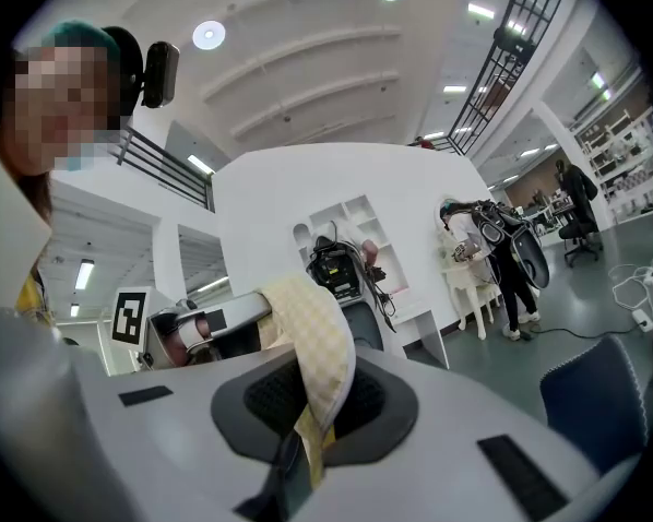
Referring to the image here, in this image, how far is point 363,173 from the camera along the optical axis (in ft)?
6.300

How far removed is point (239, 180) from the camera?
88.01 inches

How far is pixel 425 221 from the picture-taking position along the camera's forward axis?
1.764 metres

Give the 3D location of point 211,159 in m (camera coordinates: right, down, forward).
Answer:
(-3.010, -2.657, 3.370)

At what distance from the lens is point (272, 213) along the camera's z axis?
2.032 meters

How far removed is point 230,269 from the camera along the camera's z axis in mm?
2081

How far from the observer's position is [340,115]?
424.6 centimetres

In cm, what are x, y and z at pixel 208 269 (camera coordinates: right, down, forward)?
(-278.0, 19.8, 336.5)

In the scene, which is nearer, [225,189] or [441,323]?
[441,323]

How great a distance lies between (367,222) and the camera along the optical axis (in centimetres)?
171.0

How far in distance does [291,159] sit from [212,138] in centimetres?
267.7

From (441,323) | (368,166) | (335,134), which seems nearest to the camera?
(441,323)

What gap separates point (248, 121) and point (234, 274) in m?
4.387

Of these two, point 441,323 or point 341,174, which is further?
point 341,174

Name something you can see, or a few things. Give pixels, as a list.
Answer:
- cloth (318,363)

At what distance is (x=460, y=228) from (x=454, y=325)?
3.864 feet

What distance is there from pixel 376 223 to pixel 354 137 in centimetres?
547.5

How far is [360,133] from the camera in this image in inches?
202.60
